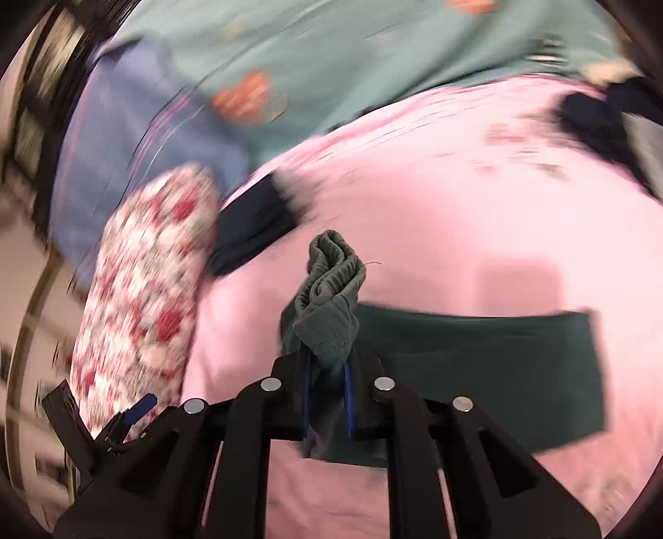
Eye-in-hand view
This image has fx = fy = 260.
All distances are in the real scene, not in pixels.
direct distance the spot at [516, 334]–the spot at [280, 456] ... 29.0 centimetres
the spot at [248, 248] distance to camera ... 45.6 centimetres
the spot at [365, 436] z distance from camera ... 6.1 centimetres
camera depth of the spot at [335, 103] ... 48.2 centimetres
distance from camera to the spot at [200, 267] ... 53.3 centimetres
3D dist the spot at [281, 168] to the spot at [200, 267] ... 29.6 centimetres
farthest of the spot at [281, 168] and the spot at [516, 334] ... the spot at [281, 168]
